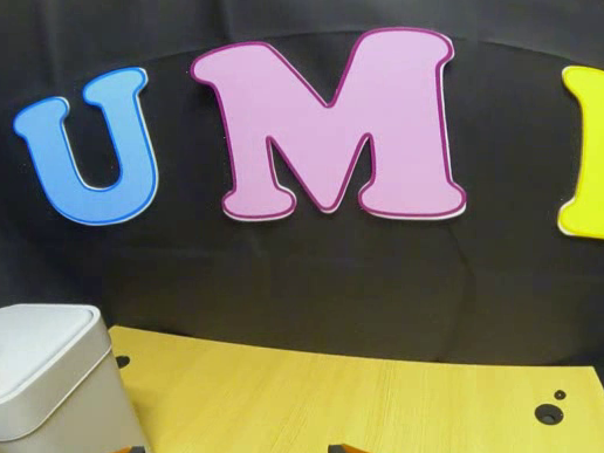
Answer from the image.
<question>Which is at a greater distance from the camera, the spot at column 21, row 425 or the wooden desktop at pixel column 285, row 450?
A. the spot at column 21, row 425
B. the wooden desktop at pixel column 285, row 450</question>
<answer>B. the wooden desktop at pixel column 285, row 450</answer>
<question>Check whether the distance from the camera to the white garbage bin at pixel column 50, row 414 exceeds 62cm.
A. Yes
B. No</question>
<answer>B. No</answer>
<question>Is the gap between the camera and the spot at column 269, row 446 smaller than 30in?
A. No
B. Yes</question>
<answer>B. Yes</answer>
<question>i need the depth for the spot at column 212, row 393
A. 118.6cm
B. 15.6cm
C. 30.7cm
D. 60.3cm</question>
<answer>D. 60.3cm</answer>
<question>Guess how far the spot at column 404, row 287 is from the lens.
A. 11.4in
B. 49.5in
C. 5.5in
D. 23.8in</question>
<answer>D. 23.8in</answer>
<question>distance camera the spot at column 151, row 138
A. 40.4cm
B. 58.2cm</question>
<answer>B. 58.2cm</answer>
